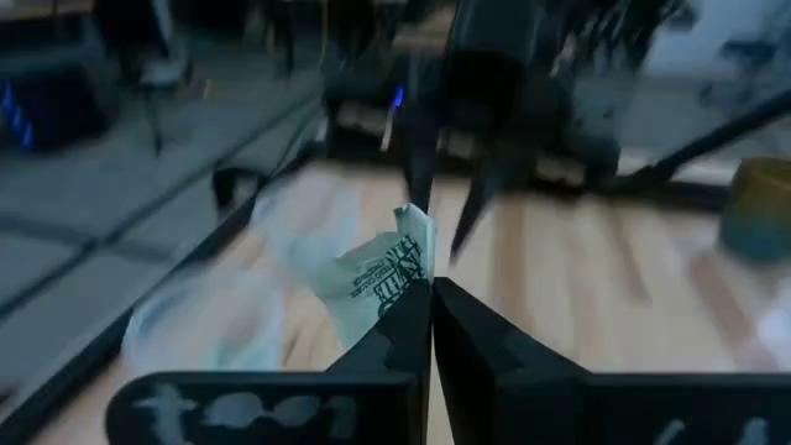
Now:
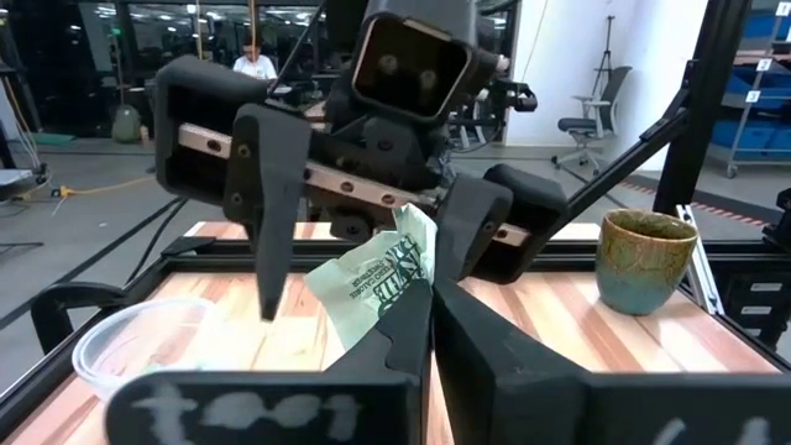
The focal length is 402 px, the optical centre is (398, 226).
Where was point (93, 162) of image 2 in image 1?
[229, 64]
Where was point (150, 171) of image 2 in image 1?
[275, 77]
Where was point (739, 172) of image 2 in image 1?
out of view
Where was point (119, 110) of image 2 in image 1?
[251, 14]
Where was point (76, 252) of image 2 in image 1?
[217, 145]
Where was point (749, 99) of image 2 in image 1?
out of view
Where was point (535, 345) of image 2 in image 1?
on the gripper
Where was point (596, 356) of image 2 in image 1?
[696, 295]
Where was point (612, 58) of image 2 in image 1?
out of view
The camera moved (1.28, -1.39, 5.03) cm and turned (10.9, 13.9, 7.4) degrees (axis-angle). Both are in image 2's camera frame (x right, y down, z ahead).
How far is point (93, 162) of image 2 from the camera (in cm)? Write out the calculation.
In image 1: (229, 64)
Lens distortion: small
With the camera's turn undone = (229, 64) rotated by (-10.9, -13.9, -7.4) degrees = (95, 162)
Disparity in x = 95 - 93 = 2 px, too small to triangulate
Estimated depth: about 406.6 cm
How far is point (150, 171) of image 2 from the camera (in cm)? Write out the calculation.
In image 1: (275, 77)
Lens distortion: small
With the camera's turn undone = (275, 77) rotated by (-10.9, -13.9, -7.4) degrees = (152, 172)
Disparity in x = 152 - 150 = 2 px, too small to triangulate
Estimated depth: about 387.0 cm
